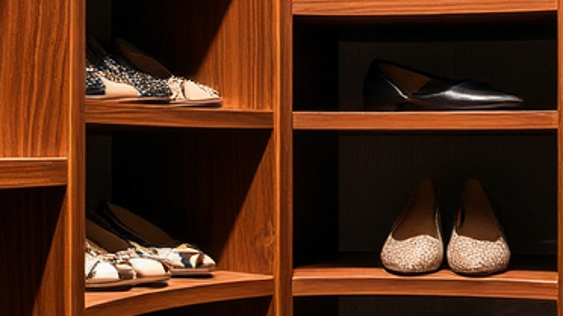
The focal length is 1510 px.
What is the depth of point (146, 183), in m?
2.261
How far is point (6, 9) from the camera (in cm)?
153.3
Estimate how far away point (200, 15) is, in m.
2.189
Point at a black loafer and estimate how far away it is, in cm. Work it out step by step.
Pixel: (430, 91)
Opposite edges: (362, 85), (522, 100)
Apparent size = sqrt((522 - 362)^2 + (100 - 85)^2) = 161 px
Actual size: about 24.5 cm
Distance from the camera = focal length * actual size / apparent size = 1510 * 24.5 / 161 = 229.8 cm
